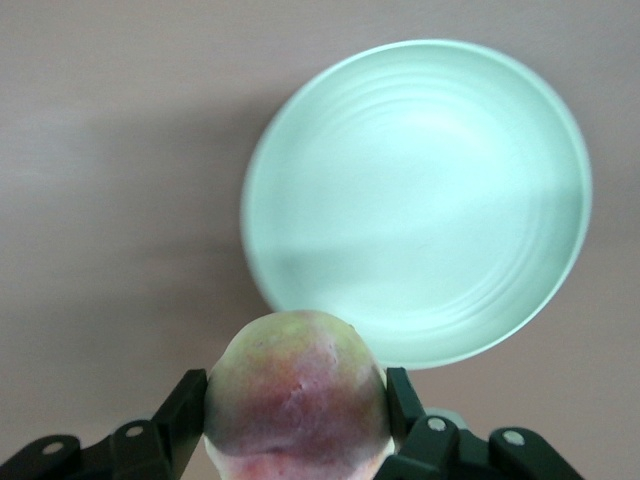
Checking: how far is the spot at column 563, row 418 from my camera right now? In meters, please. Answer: about 0.332 m
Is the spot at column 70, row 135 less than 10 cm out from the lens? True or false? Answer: false
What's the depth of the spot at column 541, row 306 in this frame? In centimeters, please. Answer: about 27.3 cm
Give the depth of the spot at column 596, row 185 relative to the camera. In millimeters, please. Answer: about 266 mm
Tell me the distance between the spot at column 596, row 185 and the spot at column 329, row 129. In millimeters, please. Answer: about 189 mm
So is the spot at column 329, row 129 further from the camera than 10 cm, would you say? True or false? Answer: true
